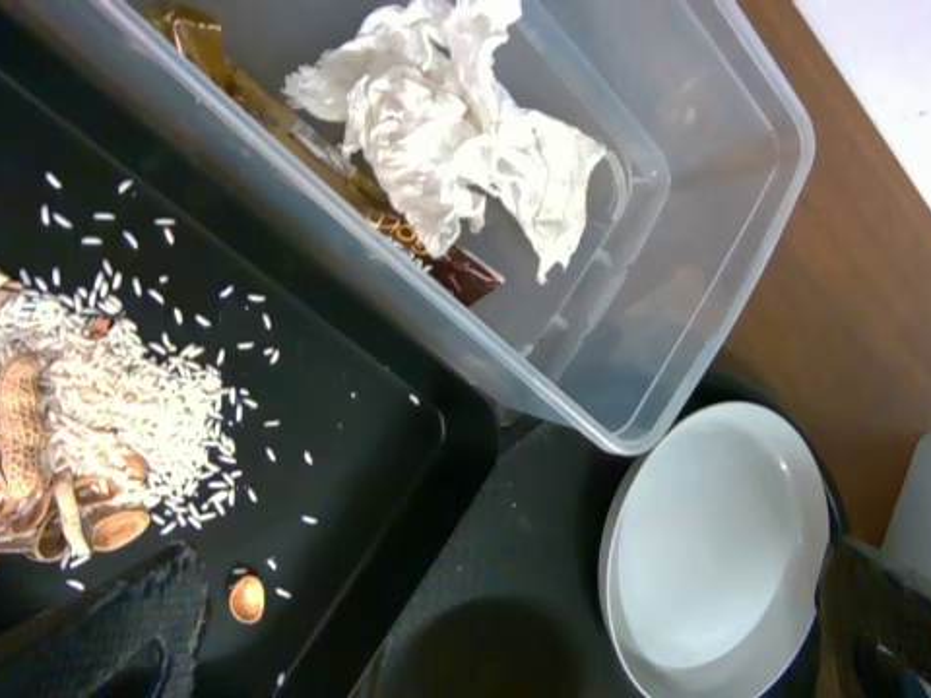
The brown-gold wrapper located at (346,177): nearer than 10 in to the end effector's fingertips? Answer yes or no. yes
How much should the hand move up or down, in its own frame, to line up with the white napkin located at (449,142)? up: 1.4 in
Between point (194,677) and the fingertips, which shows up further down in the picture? point (194,677)
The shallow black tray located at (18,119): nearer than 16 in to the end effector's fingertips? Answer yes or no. yes
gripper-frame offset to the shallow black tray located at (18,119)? left: 7.2 in, then up: 1.9 in, then forward: 6.7 in
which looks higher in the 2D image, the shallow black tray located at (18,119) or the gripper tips the shallow black tray located at (18,119)
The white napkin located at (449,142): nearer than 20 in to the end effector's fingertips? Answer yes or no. yes
